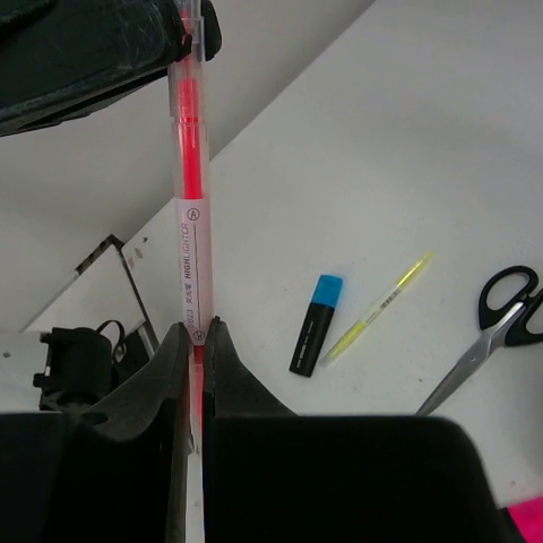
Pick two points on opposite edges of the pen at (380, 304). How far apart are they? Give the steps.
True size ≈ 14.9 cm
Edges: (322, 365), (433, 251)
Size in the image = √((433 − 322)² + (365 − 251)²) = 159 px
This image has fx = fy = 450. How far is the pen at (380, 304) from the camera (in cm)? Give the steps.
Depth = focal length × true size ÷ size in the image = 450 × 14.9 ÷ 159 = 42.2 cm
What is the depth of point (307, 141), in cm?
58.8
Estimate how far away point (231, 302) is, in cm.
53.6
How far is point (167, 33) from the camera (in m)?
0.10
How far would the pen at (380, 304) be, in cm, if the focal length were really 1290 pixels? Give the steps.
Depth = focal length × true size ÷ size in the image = 1290 × 14.9 ÷ 159 = 120.9 cm
